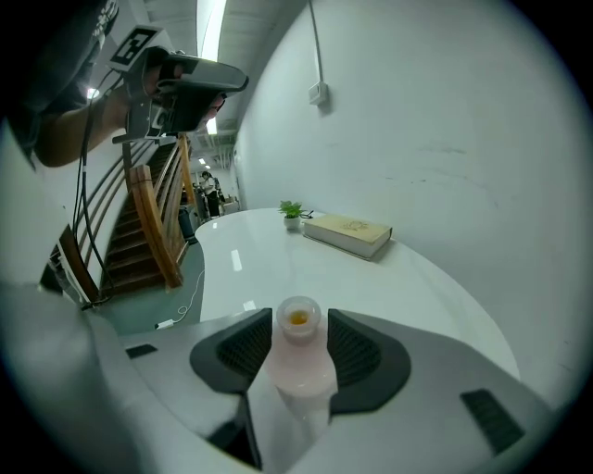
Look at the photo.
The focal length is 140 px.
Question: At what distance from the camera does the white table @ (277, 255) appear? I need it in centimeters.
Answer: 32.6 cm

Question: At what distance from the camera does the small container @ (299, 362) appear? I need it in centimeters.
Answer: 11.6 cm

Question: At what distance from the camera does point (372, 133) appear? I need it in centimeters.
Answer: 37.2 cm

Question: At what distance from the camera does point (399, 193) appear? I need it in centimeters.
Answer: 35.9 cm

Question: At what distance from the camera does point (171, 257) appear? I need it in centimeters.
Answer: 114.4 cm

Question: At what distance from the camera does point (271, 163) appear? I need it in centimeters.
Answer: 124.8 cm

